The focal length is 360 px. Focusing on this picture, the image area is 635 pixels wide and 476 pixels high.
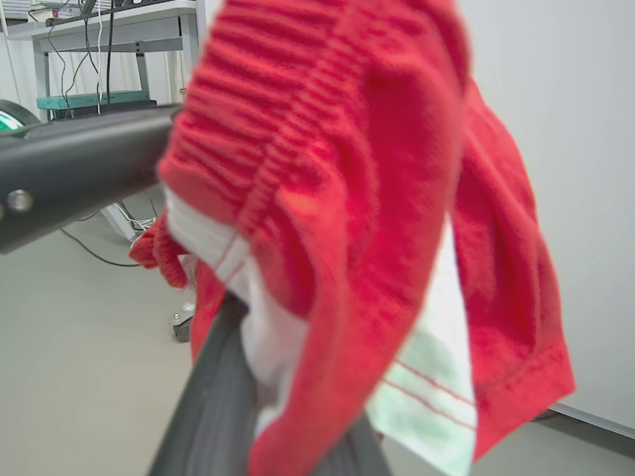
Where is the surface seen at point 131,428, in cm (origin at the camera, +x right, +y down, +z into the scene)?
(-35.1, 36.3, 64.2)

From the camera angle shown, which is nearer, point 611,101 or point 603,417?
point 611,101

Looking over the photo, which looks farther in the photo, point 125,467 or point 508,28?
point 125,467

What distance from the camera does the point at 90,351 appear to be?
807mm

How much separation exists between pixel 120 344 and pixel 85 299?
10.52 inches

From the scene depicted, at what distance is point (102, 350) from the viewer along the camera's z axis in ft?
2.672

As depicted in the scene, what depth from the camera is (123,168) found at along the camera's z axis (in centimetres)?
8.4

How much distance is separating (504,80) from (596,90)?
0.366ft

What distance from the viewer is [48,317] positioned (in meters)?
0.909

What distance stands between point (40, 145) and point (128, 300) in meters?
1.065

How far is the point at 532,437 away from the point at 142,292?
3.298 feet

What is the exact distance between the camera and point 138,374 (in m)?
0.762

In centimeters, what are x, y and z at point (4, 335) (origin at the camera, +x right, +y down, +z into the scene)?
(-81.6, 25.7, 83.2)

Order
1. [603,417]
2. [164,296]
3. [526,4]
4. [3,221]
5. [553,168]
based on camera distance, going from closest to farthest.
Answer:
1. [3,221]
2. [526,4]
3. [553,168]
4. [603,417]
5. [164,296]

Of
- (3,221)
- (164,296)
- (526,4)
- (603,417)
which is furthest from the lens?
(164,296)

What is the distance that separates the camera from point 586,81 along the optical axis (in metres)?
0.499

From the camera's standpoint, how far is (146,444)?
0.616m

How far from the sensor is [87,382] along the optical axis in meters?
0.729

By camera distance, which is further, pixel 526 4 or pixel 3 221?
pixel 526 4

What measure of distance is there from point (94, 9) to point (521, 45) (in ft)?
4.374

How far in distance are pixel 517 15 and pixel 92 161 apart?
1.987 feet

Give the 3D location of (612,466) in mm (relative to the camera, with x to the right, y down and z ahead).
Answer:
(510, 397, 657)

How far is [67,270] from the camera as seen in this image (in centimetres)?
112.7
